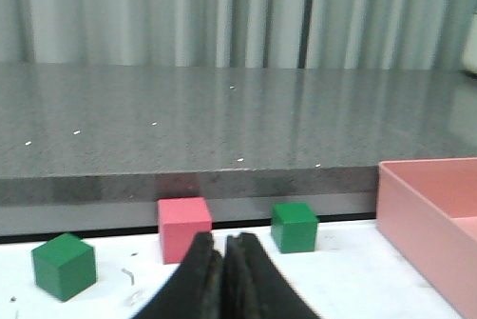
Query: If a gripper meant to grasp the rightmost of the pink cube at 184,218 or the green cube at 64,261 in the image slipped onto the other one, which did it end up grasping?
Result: the green cube
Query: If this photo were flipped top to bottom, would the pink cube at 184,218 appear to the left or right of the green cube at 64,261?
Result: right
